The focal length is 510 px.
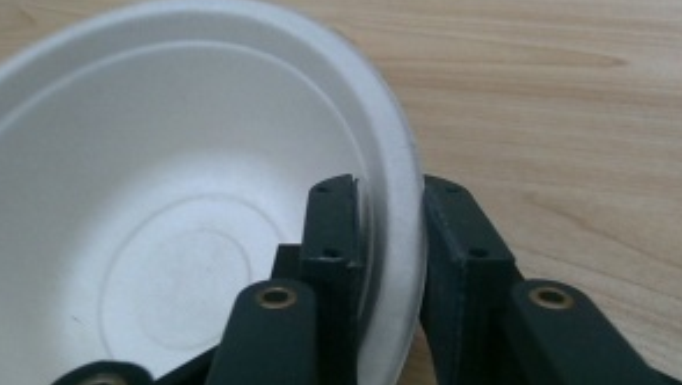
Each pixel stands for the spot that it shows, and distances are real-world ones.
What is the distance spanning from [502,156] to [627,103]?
4.4cm

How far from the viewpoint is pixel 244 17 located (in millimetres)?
138

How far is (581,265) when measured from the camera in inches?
5.30

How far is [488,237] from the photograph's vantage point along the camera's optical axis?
7.9 cm

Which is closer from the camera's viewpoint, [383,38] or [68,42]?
[68,42]

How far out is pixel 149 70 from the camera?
0.159m

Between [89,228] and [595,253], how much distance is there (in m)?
0.152

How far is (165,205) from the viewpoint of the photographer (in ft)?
0.542

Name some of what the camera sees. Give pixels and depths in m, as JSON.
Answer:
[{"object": "white paper bowl", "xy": [119, 244], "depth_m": 0.161}]

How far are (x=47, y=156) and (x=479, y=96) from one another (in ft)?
0.459

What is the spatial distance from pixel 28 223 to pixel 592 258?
162 millimetres

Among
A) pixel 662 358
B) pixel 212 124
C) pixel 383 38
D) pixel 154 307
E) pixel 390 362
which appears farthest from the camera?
pixel 383 38

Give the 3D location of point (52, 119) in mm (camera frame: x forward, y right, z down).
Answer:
(154, -89, -23)

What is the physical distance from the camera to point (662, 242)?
134 millimetres

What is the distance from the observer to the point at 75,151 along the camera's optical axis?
16.0 cm

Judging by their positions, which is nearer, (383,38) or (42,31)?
(383,38)

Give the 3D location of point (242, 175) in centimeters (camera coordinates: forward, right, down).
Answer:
(16.4, -3.2, -0.6)

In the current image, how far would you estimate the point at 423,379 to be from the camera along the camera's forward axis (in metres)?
0.127
